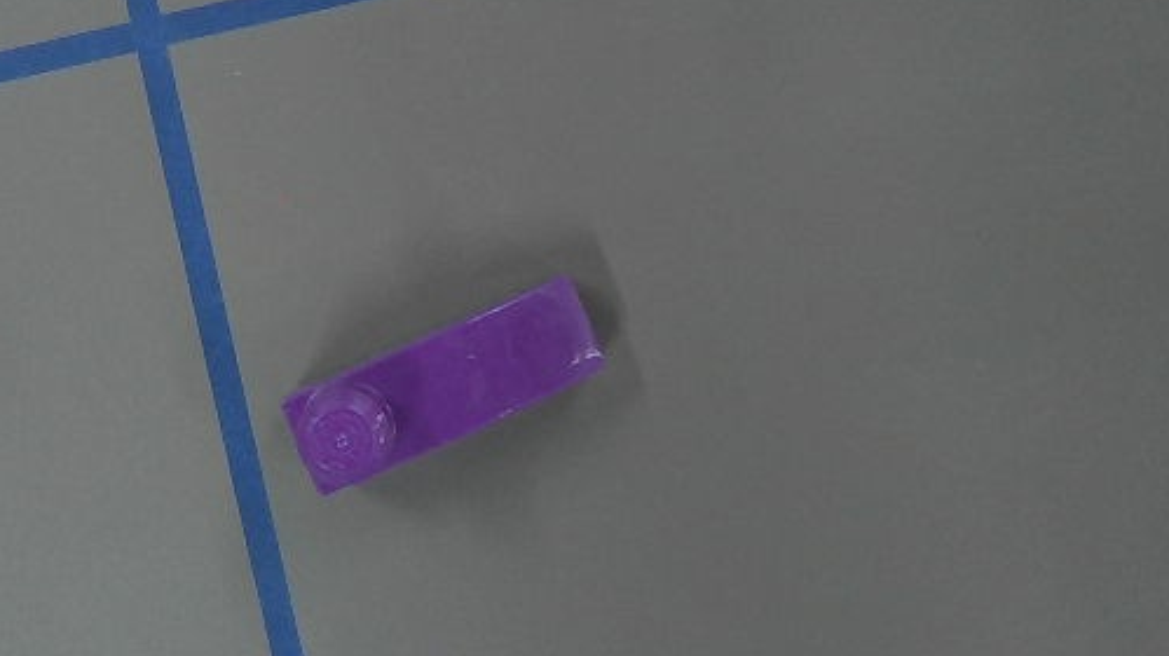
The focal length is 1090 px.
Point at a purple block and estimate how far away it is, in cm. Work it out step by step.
Pixel: (443, 380)
Edge pixels: (297, 450), (590, 323)
Size in pixels = √((590 - 297)² + (450 - 323)²) = 319 px
Physical size ≈ 9.4 cm
Depth = focal length × physical size / size in pixels = 1090 × 9.4 / 319 = 32.1 cm
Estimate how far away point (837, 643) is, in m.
0.345
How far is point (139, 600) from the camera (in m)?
0.346
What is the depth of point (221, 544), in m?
0.346
